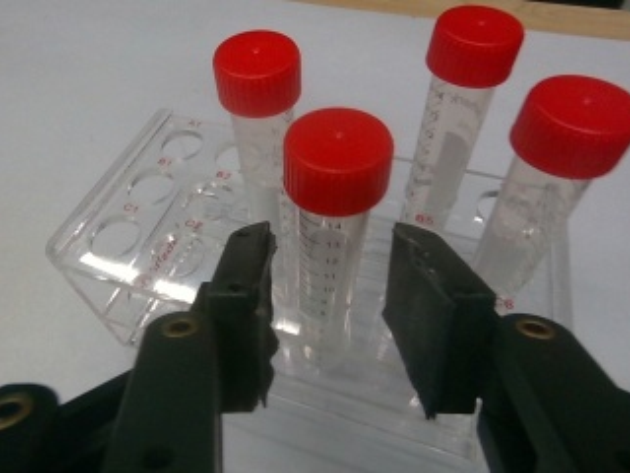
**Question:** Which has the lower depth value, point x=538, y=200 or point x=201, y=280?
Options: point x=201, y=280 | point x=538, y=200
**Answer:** point x=538, y=200

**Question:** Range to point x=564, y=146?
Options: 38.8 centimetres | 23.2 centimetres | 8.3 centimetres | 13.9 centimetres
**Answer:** 8.3 centimetres

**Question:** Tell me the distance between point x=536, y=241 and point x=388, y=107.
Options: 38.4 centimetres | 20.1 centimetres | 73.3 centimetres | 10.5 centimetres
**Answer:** 20.1 centimetres

